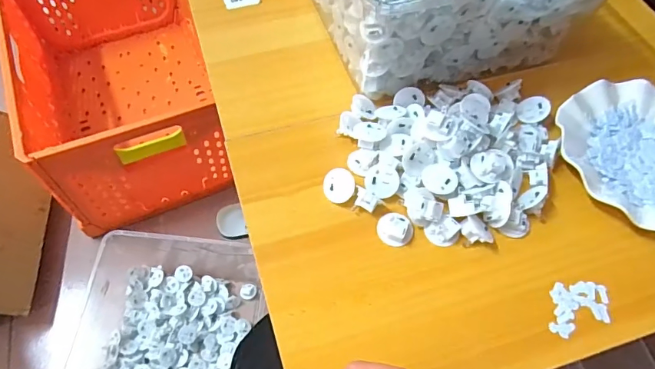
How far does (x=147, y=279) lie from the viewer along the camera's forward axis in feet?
2.73

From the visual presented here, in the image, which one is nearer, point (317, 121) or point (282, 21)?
point (317, 121)

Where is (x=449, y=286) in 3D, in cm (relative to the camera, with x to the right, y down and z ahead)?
(10.9, 9.2, 39.6)

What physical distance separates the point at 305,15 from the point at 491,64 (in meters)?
0.24

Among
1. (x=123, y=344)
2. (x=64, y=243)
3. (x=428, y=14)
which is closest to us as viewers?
(x=428, y=14)

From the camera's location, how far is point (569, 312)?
0.39 m

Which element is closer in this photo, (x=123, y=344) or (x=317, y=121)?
(x=317, y=121)

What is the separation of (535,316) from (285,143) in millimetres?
282

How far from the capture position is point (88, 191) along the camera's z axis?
774 mm

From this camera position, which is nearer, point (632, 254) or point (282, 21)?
point (632, 254)

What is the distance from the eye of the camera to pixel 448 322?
377mm

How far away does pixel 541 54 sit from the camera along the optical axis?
52.6 centimetres

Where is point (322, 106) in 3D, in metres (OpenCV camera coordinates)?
(-0.006, -0.093, 0.513)

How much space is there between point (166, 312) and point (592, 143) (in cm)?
73.1

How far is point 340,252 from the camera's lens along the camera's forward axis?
0.41 m

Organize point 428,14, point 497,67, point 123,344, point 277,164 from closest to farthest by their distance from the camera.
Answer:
1. point 428,14
2. point 277,164
3. point 497,67
4. point 123,344

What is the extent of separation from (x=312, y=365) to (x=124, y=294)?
61.4cm

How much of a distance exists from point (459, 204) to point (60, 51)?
1138mm

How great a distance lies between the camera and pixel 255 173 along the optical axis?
1.429ft

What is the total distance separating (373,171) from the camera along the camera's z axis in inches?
16.83

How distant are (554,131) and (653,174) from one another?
0.11 meters

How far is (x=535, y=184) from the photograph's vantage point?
1.451ft

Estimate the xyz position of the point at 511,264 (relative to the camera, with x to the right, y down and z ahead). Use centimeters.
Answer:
(16.9, 7.4, 41.2)
